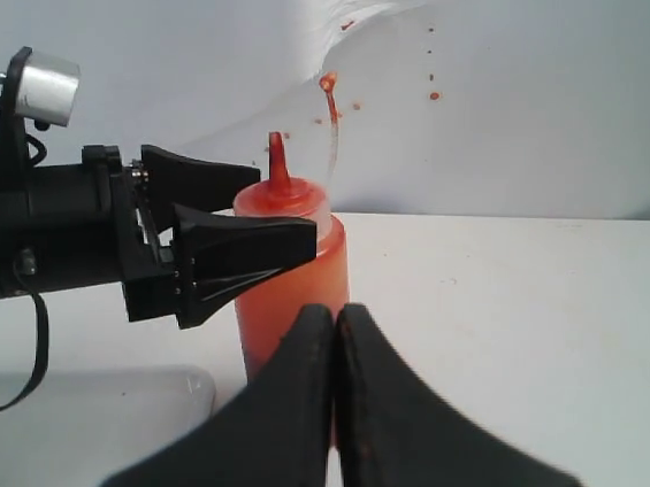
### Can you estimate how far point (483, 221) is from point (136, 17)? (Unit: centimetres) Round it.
47

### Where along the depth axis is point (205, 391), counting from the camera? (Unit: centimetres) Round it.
45

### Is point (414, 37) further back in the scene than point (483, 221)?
No.

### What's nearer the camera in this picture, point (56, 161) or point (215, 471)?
point (215, 471)

